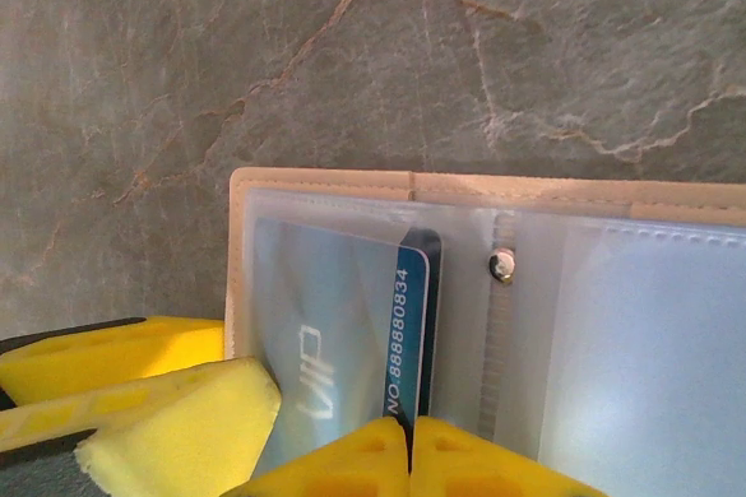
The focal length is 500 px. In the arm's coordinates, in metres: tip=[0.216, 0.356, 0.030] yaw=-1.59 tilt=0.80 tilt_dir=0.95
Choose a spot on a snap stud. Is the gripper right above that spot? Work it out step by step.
Snap stud: pixel (501, 263)
Going straight down, the gripper lands at: (453, 425)
Gap right in the picture: about 0.013 m
Gap up in the picture: about 0.034 m
Picture right, in the arm's axes = (cos(yaw), sin(yaw)) = (cos(-1.59), sin(-1.59)) = (-0.019, -1.000)
Picture up, in the arm's axes = (-sin(yaw), cos(yaw)) = (1.000, -0.019)
Move = gap right * picture right + gap up * picture up = 0.013 * (-0.019, -1.000) + 0.034 * (1.000, -0.019) = (0.034, -0.014) m
Goal = tip + move = (0.216, 0.356) + (0.034, -0.014) = (0.250, 0.342) m
Distance to move = sqrt(0.034^2 + (-0.014)^2) = 0.037 m
Lined up (within 0.02 m)? 0.037 >= 0.02, so no
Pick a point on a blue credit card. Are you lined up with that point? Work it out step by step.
Blue credit card: pixel (411, 325)
Going straight down, the gripper lands at: (453, 425)
Gap right in the picture: about 0.002 m
Gap up in the picture: about 0.023 m
Picture right, in the arm's axes = (cos(yaw), sin(yaw)) = (cos(-1.59), sin(-1.59)) = (-0.019, -1.000)
Picture up, in the arm's axes = (-sin(yaw), cos(yaw)) = (1.000, -0.019)
Move = gap right * picture right + gap up * picture up = 0.002 * (-0.019, -1.000) + 0.023 * (1.000, -0.019) = (0.023, -0.002) m
Goal = tip + move = (0.216, 0.356) + (0.023, -0.002) = (0.239, 0.354) m
Distance to move = sqrt(0.023^2 + (-0.002)^2) = 0.023 m
Lined up (within 0.02 m)? 0.023 >= 0.02, so no
